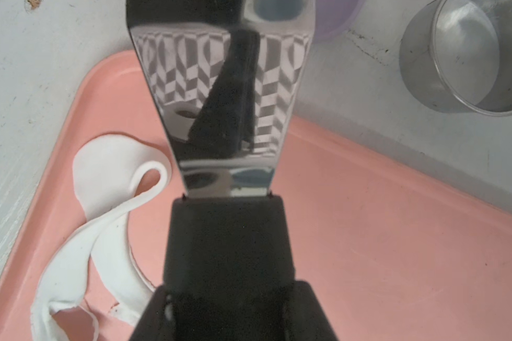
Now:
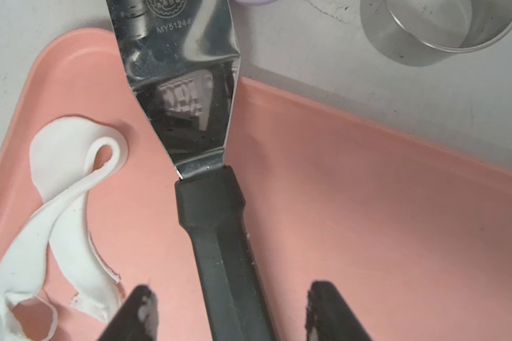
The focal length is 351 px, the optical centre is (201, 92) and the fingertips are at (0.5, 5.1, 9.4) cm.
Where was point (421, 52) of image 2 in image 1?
[453, 104]
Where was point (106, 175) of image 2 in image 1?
[152, 197]
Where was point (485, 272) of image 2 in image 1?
[484, 302]
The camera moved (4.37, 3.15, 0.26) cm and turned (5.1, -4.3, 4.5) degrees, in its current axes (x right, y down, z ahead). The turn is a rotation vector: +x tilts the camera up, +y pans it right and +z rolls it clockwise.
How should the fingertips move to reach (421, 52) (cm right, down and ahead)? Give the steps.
Match in image 1: (453, 104)
Lens distortion: small
With the camera's turn undone = (453, 104) rotated by (-5.1, 4.3, -4.5) degrees = (498, 115)
Disparity in x = 498 - 421 = 77 px
Pixels from centre = 498 - 201 = 297 px
Depth = (focal length × move right - pixels from centre × move ahead) / disparity = (351 × 4.37 - 297 × 0.26) / 77 = (1533.87 - 77.22) / 77 = 1456.65 / 77 = 18.9 cm
Right of the camera ≈ 11.8 cm
Down from the camera ≈ -2.0 cm
From the fingertips = (right, down, depth) - fingertips = (11.8, -2.0, 18.9) - (0.5, 5.1, 9.4) = (11.3, -7.1, 9.5) cm
Between the fingers? no
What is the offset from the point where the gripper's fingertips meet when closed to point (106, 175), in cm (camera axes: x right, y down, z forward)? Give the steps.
Match in image 1: (152, 197)
Lens distortion: small
With the camera's turn undone = (152, 197) rotated by (-5.1, 4.3, -4.5) degrees = (187, 234)
Disparity in x = 187 - 106 = 81 px
Pixels from centre = 187 - 201 = -14 px
Depth = (focal length × move right - pixels from centre × move ahead) / disparity = (351 × 4.37 - (-14) × 0.26) / 81 = (1533.87 - (-3.64)) / 81 = 1537.51 / 81 = 19.0 cm
Right of the camera ≈ -5.1 cm
Down from the camera ≈ 4.2 cm
From the fingertips = (right, down, depth) - fingertips = (-5.1, 4.2, 19.0) - (0.5, 5.1, 9.4) = (-5.6, -0.9, 9.6) cm
Between the fingers? no
